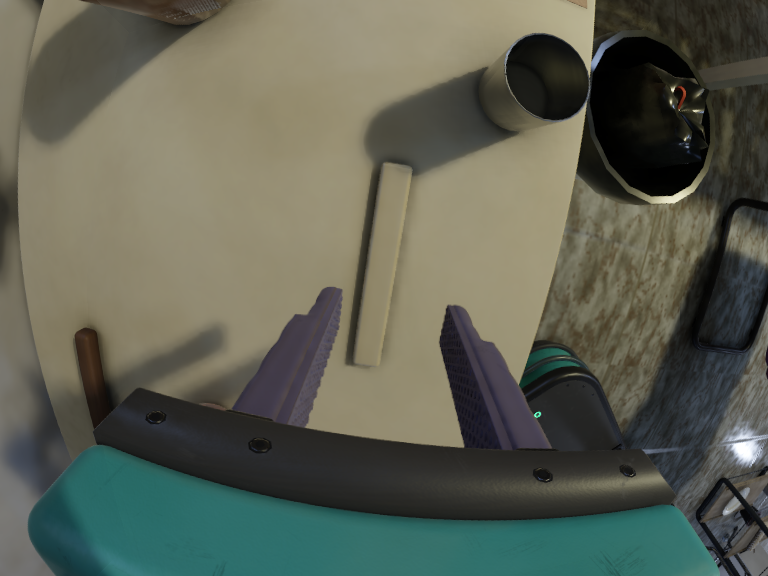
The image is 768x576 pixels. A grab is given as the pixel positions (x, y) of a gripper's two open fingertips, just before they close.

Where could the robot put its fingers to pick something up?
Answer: [[349, 265], [409, 274]]

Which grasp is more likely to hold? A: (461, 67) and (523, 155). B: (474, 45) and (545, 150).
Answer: B

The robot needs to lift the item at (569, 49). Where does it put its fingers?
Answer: [[497, 37], [561, 137]]

